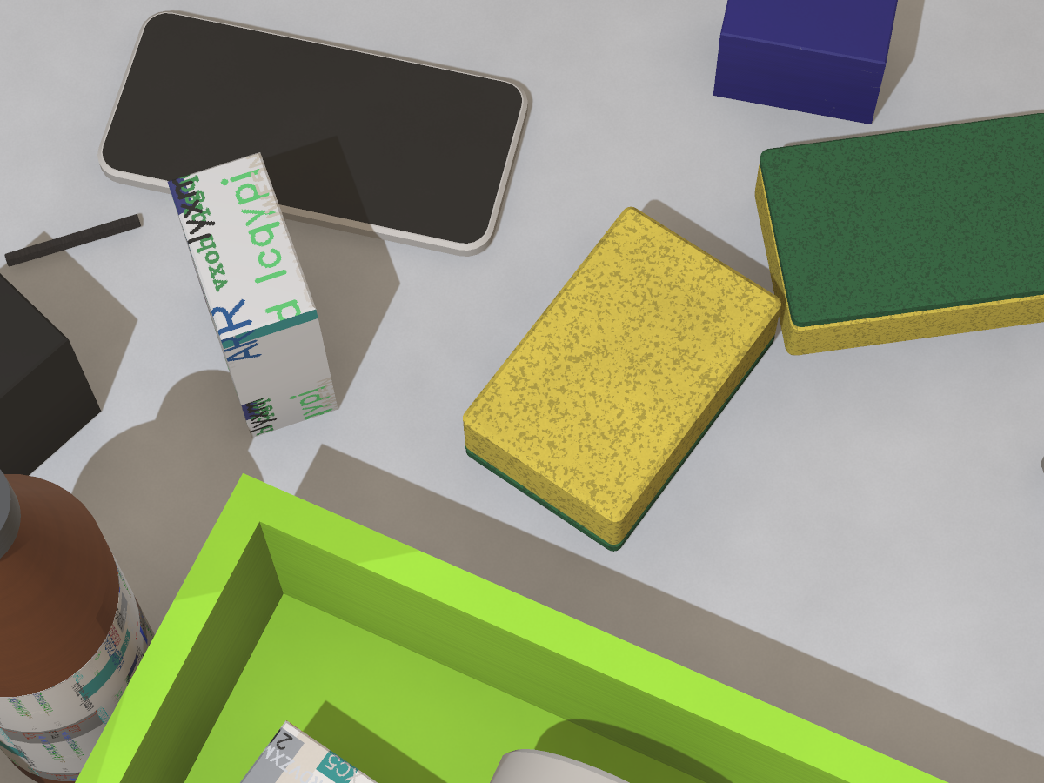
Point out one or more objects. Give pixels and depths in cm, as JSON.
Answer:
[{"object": "block", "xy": [806, 55], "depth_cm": 86.3}, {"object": "sponge", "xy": [621, 378], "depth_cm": 82.4}]

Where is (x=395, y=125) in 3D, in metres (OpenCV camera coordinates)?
(-0.046, -0.097, 0.891)

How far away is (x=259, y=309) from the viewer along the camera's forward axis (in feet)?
2.55

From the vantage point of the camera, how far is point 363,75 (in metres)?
0.90

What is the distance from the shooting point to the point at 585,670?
74.6 centimetres

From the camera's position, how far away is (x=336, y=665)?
81.7cm

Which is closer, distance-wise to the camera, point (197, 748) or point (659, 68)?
point (197, 748)

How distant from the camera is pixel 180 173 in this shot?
884 millimetres

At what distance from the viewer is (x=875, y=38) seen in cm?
86.0

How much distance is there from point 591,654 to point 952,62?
296mm

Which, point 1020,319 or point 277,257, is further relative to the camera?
point 1020,319

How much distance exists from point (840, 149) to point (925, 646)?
17.7cm

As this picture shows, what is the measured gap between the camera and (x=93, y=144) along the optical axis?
899mm

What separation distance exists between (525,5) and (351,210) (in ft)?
0.36

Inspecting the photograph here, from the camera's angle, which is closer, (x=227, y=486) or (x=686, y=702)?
(x=686, y=702)

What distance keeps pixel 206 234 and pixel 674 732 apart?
0.718ft

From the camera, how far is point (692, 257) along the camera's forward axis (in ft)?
2.76

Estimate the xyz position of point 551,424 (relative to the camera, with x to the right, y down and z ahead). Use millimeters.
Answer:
(10, 11, 818)
